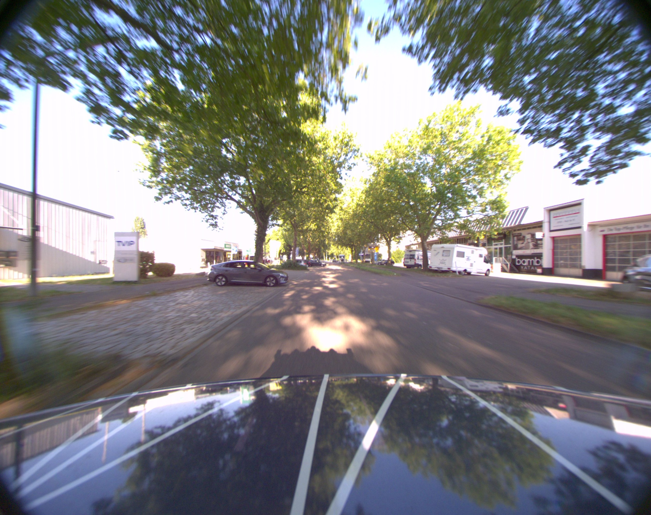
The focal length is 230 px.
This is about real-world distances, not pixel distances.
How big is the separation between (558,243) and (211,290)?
3297 centimetres

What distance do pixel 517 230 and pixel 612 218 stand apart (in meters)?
10.5

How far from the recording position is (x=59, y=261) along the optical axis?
15.5 metres

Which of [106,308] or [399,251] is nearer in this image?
[106,308]

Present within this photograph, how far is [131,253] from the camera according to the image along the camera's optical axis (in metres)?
11.6

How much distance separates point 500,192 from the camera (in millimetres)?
20124

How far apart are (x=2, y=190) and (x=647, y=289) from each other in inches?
1170

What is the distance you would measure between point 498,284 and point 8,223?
28.3m

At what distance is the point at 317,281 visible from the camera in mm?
16458

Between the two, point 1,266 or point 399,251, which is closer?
point 1,266

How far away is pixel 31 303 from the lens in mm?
7366

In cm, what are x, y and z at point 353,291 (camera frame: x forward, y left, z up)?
(1091, -129, -147)

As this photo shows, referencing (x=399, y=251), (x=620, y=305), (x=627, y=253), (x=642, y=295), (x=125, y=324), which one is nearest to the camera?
(x=125, y=324)

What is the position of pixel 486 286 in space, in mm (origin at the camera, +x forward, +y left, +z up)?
(12373, -8639, -1411)

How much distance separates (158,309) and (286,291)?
17.9 feet

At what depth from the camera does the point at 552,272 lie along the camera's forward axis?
24733mm

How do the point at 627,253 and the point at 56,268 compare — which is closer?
the point at 56,268

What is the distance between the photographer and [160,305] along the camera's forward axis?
26.0ft

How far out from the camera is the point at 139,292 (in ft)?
32.6

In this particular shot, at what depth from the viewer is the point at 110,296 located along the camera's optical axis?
354 inches

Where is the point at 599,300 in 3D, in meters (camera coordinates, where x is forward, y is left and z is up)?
(7.46, -8.89, -1.30)

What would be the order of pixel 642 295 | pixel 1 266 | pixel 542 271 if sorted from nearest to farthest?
pixel 642 295 → pixel 1 266 → pixel 542 271

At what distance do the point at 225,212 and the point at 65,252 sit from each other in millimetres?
10864
